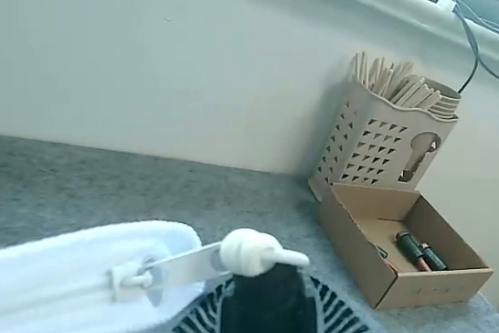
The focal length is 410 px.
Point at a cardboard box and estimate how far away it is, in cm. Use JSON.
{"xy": [378, 213], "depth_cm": 57.5}
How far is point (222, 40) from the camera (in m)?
0.448
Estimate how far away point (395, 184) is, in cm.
57.4
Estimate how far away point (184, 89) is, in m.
0.466
